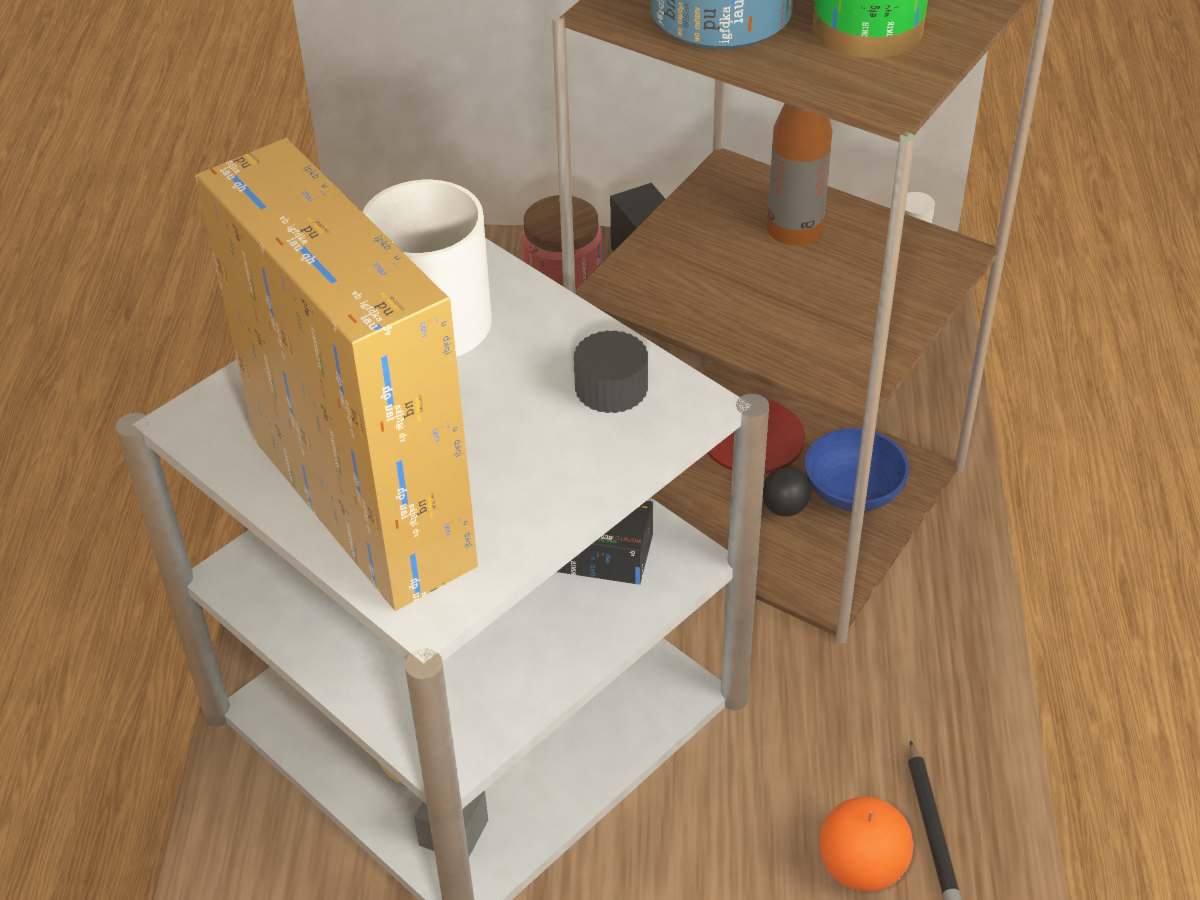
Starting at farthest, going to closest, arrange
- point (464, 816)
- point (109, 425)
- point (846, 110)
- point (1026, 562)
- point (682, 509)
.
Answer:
1. point (109, 425)
2. point (1026, 562)
3. point (682, 509)
4. point (464, 816)
5. point (846, 110)

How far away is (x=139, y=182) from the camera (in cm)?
301.2

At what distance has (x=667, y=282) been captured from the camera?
50.69 inches

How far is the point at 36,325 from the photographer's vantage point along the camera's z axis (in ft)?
9.049

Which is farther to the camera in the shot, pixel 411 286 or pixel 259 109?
pixel 259 109

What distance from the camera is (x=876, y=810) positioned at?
3.875ft

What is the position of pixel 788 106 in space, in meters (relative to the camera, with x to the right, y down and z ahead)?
(0.134, -0.244, 1.243)

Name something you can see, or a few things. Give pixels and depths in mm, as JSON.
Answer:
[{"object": "ball", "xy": [786, 492], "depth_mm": 1409}, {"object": "box", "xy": [344, 368], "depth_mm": 866}]

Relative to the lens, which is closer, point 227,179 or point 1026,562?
point 227,179

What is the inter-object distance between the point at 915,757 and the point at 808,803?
0.085 metres

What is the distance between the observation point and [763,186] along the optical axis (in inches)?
53.76

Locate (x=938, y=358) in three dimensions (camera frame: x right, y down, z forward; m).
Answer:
(0.304, -0.082, 1.574)

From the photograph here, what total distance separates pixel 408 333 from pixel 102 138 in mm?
2430

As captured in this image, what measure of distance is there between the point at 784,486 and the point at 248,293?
58.3 centimetres

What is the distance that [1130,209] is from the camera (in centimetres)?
291.3

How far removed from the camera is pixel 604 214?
180.0 cm

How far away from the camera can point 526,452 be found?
1071 mm

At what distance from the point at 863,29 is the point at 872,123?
71 millimetres
